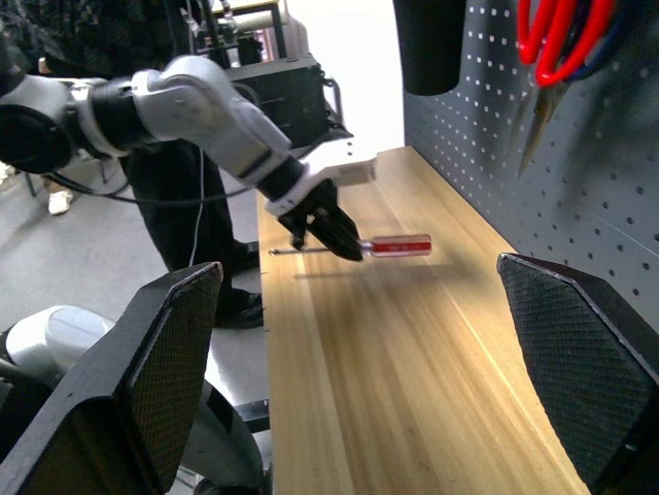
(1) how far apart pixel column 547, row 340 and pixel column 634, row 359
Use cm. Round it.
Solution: 2
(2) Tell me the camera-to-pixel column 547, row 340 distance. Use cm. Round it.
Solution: 8
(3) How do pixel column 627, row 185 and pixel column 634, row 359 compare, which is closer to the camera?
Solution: pixel column 634, row 359
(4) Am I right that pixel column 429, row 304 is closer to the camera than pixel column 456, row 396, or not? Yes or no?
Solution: no
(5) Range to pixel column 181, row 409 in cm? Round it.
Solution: 7
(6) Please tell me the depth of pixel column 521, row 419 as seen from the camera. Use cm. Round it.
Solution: 28
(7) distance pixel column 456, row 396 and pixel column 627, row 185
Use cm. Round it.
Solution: 19
